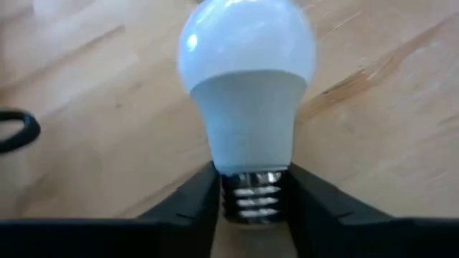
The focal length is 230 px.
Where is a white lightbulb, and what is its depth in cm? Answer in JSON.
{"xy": [247, 53], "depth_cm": 7.5}
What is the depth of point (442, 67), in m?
0.11
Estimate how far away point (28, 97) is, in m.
0.17
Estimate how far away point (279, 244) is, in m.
0.10
